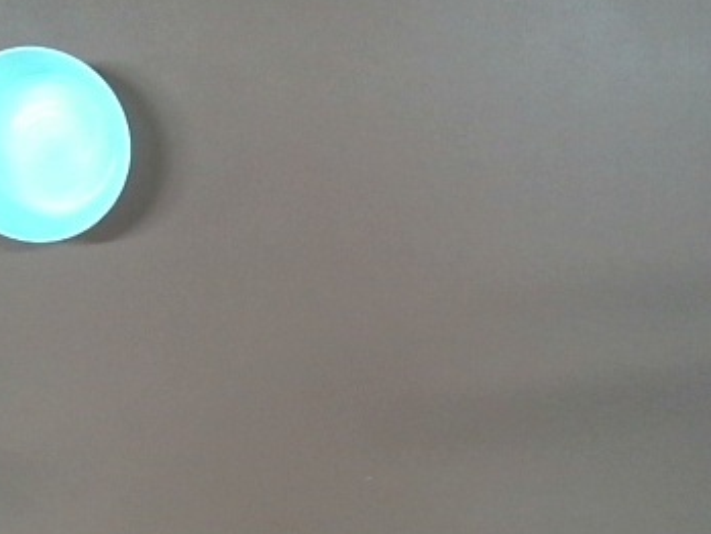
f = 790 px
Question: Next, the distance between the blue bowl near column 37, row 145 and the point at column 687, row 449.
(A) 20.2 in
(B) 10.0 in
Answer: (A) 20.2 in

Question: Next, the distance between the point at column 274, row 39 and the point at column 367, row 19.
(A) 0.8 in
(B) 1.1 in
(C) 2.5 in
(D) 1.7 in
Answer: (C) 2.5 in

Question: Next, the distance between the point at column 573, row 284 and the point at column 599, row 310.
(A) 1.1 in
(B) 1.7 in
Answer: (A) 1.1 in

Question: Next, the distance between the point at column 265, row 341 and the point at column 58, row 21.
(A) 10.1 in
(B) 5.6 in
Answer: (A) 10.1 in

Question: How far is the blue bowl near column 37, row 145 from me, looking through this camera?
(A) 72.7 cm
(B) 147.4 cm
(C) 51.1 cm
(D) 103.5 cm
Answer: (C) 51.1 cm

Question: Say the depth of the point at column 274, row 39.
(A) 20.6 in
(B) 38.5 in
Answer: (A) 20.6 in

